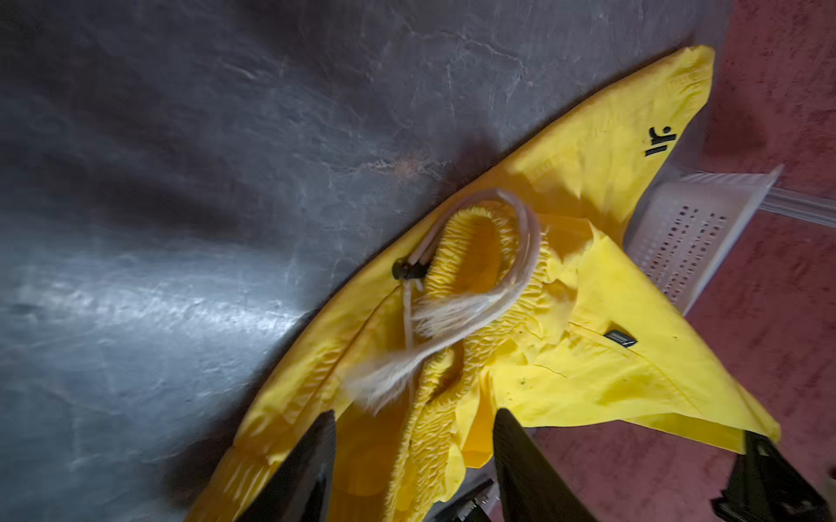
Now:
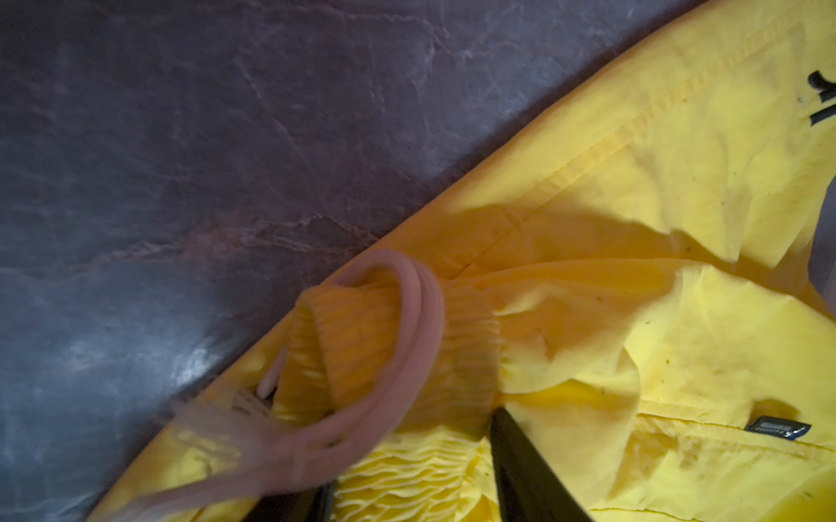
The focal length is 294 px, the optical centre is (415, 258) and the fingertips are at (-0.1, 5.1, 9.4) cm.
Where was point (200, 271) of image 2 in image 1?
[396, 182]
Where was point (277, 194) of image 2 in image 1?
[438, 144]
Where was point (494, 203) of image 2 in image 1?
[522, 170]
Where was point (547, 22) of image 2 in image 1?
[563, 73]
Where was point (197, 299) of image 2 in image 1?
[390, 199]
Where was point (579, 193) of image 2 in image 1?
[555, 173]
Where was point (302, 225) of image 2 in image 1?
[442, 165]
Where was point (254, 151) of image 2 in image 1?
[438, 118]
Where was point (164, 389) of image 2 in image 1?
[361, 251]
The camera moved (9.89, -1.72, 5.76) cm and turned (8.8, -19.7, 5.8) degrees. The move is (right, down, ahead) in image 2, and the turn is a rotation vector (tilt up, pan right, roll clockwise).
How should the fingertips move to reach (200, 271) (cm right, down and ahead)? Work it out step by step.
Same point in image 1: (396, 182)
Lens distortion: small
Without the rotation = (396, 182) rotated by (-8.8, 19.7, -5.8) degrees = (493, 224)
Disparity in x = 493 - 200 = 293 px
Pixels from centre = 493 - 415 = 78 px
Depth = (focal length * move right - pixels from centre * move ahead) / disparity = (294 * 9.89 - 78 * 5.76) / 293 = (2907.66 - 449.28) / 293 = 2458.38 / 293 = 8.4 cm
Right of the camera = (x - centre x) * depth / focal length = (200 - 415) * 8.4 / 294 = -6.1 cm
Down from the camera = (y - centre y) * depth / focal length = (271 - 258) * 8.4 / 294 = 0.4 cm
Offset = (right, down, depth) - fingertips = (-6.1, 0.4, 8.4) - (-0.1, 5.1, 9.4) = (-6.0, -4.7, -1.0) cm
Between the fingers? no
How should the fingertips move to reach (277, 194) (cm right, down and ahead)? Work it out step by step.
Same point in image 1: (438, 144)
Lens distortion: small
Without the rotation = (438, 144) rotated by (-8.8, 19.7, -5.8) degrees = (533, 180)
Disparity in x = 533 - 277 = 256 px
Pixels from centre = 533 - 415 = 118 px
Depth = (focal length * move right - pixels from centre * move ahead) / disparity = (294 * 9.89 - 118 * 5.76) / 256 = (2907.66 - 679.68) / 256 = 2227.98 / 256 = 8.7 cm
Right of the camera = (x - centre x) * depth / focal length = (277 - 415) * 8.7 / 294 = -4.1 cm
Down from the camera = (y - centre y) * depth / focal length = (194 - 258) * 8.7 / 294 = -1.9 cm
Offset = (right, down, depth) - fingertips = (-4.1, -1.9, 8.7) - (-0.1, 5.1, 9.4) = (-4.0, -7.0, -0.7) cm
Between the fingers? no
